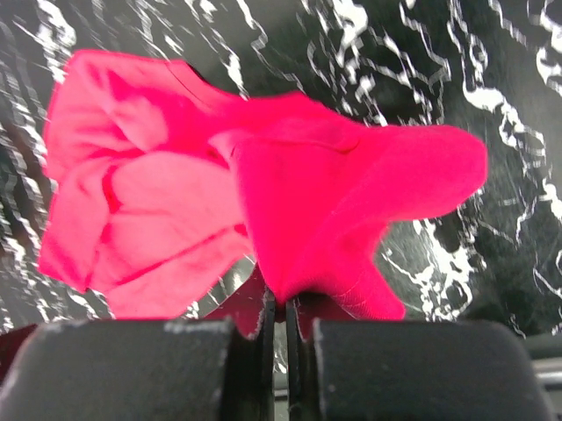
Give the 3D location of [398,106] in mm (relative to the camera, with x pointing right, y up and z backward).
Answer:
(105, 100, -317)

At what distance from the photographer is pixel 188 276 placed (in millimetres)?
447

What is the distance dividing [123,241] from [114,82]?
0.201 metres

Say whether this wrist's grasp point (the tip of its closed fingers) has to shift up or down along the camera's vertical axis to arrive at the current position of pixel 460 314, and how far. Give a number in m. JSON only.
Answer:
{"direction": "down", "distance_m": 0.083}

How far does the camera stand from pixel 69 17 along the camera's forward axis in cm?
40.8

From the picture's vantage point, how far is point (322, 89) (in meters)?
0.335

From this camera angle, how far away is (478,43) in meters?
0.284

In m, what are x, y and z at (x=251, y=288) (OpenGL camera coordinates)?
(-0.010, -0.022, -0.101)

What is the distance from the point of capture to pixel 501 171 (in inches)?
11.93

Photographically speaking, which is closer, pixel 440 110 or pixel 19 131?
pixel 440 110

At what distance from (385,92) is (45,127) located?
1.473 feet

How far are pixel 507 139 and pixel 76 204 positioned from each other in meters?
0.491

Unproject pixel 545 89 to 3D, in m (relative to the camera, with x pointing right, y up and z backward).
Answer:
(0.213, 0.102, -0.277)

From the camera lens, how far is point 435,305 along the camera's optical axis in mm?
355

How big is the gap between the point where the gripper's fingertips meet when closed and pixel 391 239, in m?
0.231

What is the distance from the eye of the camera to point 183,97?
0.376m

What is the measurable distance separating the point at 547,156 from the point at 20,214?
2.247 feet

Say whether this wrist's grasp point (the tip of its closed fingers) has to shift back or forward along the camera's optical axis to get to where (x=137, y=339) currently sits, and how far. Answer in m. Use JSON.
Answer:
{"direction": "back", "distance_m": 0.116}

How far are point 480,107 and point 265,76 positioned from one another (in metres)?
0.203

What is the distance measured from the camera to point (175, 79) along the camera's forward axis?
0.376 meters

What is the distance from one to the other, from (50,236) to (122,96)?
0.248 meters

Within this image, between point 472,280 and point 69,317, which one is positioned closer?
point 472,280

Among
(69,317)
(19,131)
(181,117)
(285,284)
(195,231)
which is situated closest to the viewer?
(285,284)

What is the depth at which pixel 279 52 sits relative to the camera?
0.339 metres

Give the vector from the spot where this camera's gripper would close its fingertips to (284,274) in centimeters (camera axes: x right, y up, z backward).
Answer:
(0.2, 0.0, 3.7)

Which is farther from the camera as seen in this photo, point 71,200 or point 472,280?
point 71,200

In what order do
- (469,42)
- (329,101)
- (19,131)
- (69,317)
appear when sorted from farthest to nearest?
(69,317)
(19,131)
(329,101)
(469,42)
